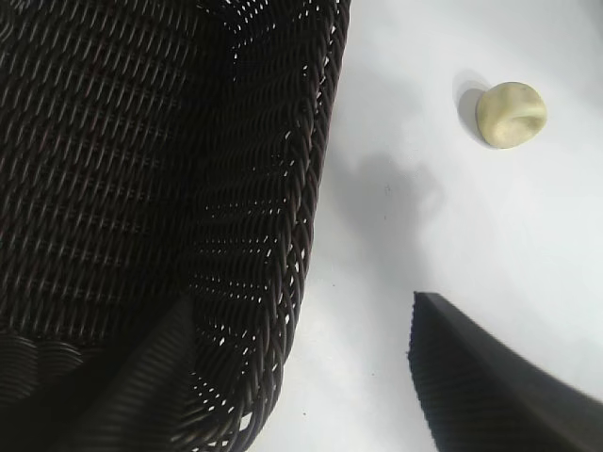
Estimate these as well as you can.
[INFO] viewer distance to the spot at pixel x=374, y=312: 38.2cm
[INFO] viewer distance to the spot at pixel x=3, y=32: 29.5cm
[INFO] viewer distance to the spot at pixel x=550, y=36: 57.0cm
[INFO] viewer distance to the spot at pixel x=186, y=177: 33.0cm
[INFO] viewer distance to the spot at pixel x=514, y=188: 48.8cm
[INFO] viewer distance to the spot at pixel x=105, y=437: 6.6cm
